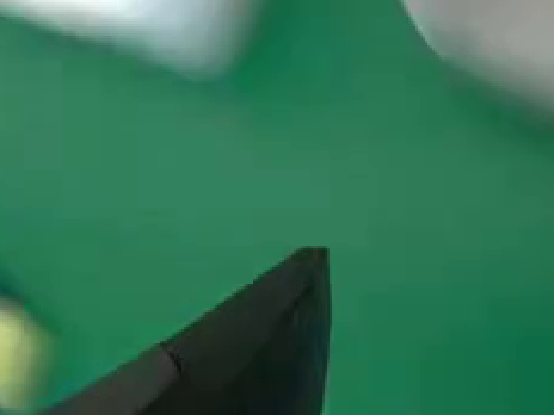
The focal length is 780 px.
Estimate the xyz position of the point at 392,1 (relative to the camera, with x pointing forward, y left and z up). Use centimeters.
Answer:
(29.4, -4.5, 8.1)

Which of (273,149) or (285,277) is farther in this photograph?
(273,149)

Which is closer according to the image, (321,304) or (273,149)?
(321,304)

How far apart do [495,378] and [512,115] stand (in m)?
0.097

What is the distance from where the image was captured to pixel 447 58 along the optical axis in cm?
28.6

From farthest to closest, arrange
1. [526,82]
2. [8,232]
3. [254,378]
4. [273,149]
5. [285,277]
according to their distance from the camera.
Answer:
[8,232] > [273,149] > [526,82] > [285,277] > [254,378]

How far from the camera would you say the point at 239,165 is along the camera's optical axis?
0.315 meters

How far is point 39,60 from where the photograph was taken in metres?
0.346

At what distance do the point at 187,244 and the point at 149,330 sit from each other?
0.124ft

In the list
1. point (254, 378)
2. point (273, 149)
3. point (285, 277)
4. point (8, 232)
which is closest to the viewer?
point (254, 378)

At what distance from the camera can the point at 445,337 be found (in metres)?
0.287

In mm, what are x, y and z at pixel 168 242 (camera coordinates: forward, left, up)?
(325, 42, -13)

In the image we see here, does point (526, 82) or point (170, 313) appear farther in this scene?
point (170, 313)

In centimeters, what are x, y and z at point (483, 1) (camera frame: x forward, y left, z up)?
(27.9, -7.8, 7.8)

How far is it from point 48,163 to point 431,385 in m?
0.182

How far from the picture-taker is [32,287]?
34.5 cm

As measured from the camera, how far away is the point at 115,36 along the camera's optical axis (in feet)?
1.092

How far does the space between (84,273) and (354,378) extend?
12.0 centimetres

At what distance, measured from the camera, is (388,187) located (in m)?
0.295

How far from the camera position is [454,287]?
0.286 meters

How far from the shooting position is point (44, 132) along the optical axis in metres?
0.344

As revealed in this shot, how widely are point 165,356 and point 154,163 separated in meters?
0.257

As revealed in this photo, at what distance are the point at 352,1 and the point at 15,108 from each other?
15.2 cm
